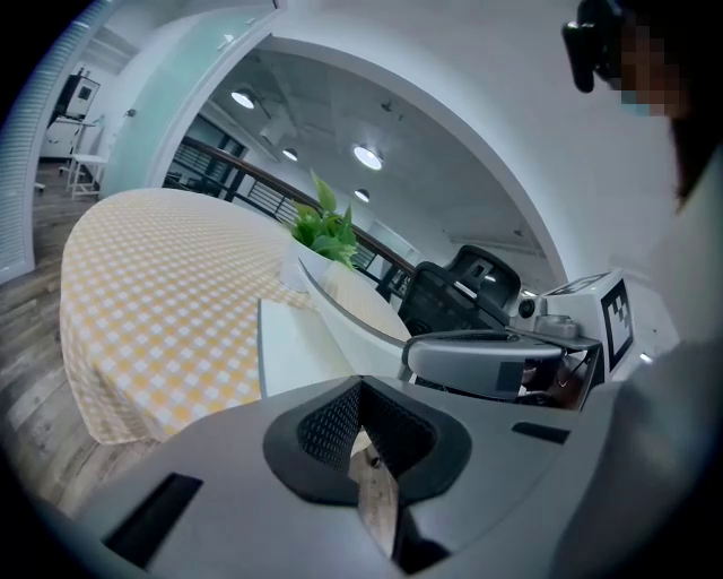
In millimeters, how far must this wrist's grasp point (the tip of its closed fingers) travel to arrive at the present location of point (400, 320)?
574

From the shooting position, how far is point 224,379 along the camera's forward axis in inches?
4.73

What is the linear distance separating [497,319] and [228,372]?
0.681 meters

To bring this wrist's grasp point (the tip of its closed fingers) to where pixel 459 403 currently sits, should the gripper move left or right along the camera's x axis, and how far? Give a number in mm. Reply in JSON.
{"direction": "right", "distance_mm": 32}

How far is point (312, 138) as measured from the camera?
381.3cm

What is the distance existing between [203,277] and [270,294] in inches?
4.41

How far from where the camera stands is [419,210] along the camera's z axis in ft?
15.253

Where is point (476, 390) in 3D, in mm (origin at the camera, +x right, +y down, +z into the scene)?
(69, 60, 82)

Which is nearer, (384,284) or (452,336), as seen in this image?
(452,336)

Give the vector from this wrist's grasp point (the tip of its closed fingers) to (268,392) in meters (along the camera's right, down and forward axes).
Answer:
(-0.094, 0.042, 0.024)

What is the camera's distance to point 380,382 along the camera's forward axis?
9.5 cm

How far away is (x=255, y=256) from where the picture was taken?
0.368 meters

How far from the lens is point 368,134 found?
9.419ft

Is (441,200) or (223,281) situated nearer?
(223,281)

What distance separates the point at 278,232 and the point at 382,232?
5.363m

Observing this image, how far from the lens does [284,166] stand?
15.045 ft

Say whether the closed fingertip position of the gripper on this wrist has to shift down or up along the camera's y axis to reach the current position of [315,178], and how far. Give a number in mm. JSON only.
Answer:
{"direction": "up", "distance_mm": 238}

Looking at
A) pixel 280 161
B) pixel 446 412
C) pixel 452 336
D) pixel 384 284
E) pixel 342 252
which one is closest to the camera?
pixel 446 412

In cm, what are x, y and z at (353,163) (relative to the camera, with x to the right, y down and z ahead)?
(-21.5, -364.9, 422.2)

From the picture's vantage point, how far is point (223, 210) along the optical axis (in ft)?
1.577

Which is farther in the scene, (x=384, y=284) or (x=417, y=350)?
(x=384, y=284)

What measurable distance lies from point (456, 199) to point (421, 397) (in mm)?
4340

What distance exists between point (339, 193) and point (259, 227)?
17.297ft

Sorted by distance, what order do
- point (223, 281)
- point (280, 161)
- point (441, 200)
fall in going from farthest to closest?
point (280, 161) → point (441, 200) → point (223, 281)

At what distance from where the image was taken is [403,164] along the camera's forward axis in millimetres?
3260

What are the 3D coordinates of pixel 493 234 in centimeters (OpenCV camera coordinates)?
(316.6, -134.2, 337.2)

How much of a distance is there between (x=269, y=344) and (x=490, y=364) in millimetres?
212
